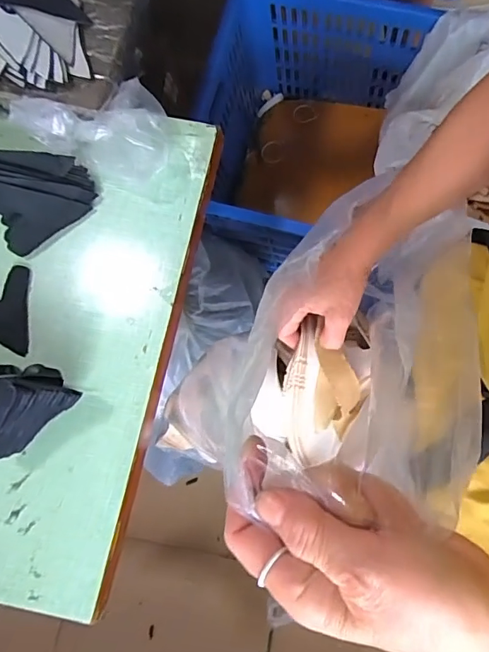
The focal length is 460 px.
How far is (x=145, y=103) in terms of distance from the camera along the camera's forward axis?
0.520 metres

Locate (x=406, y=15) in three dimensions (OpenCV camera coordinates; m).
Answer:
(0.258, -0.497, 0.655)

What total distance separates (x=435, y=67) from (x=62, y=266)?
63.8 centimetres

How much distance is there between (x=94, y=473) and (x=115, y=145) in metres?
0.343

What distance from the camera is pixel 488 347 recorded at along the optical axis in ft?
0.849

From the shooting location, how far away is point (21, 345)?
1.702ft

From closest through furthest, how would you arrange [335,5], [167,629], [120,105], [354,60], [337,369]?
[337,369] < [120,105] < [335,5] < [354,60] < [167,629]

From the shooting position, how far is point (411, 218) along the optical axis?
37.4cm

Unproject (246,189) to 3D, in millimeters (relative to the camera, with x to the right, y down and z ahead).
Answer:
(8, -303, 975)

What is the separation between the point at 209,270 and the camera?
740 millimetres

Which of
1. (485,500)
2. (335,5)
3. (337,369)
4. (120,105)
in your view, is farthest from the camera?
(335,5)

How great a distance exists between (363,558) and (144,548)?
1129mm

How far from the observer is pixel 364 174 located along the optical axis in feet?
3.050

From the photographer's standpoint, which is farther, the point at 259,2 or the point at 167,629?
the point at 167,629

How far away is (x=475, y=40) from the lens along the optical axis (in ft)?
2.089

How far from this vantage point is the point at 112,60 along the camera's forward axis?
1.629 feet

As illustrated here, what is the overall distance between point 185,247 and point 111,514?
0.916ft

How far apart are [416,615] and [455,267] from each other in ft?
0.984

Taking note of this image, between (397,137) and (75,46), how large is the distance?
1.481ft

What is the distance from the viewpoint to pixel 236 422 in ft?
0.798

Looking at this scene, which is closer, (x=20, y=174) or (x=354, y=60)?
(x=20, y=174)

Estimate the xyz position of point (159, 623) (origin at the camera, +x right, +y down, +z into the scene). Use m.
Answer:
(-0.186, 0.686, 1.182)
